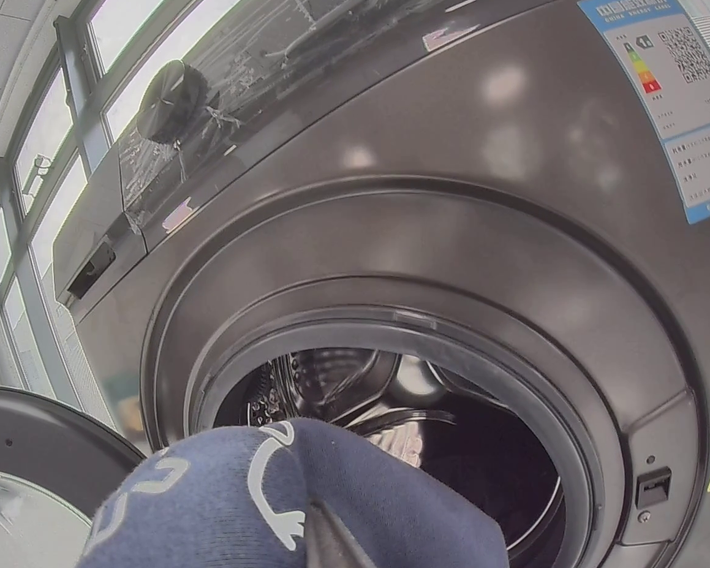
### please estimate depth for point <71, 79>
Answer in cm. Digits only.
114.1

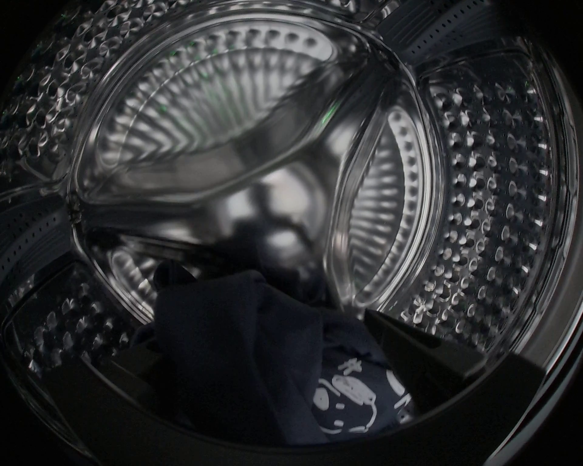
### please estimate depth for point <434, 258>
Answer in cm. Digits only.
19.2

